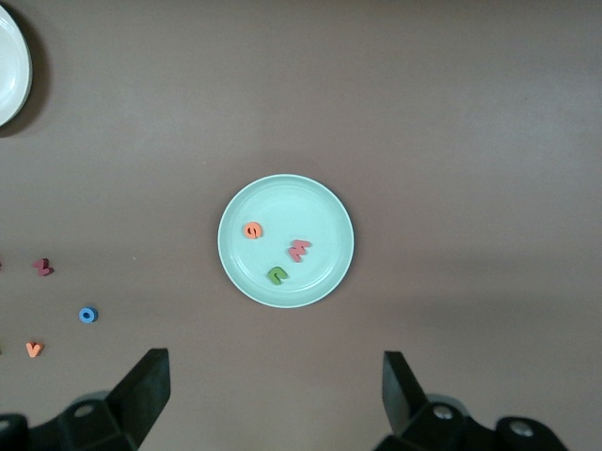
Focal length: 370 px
Now determine: the point at (177, 391) or the point at (306, 38), which is farther from the camera?
For the point at (177, 391) versus the point at (306, 38), the deeper object is the point at (177, 391).

Camera distance of the point at (288, 178)?
The range from the camera to the point at (288, 178) is 521 mm.

What's the depth of the point at (311, 84) in this frame?
The point at (311, 84) is at a depth of 519 mm.

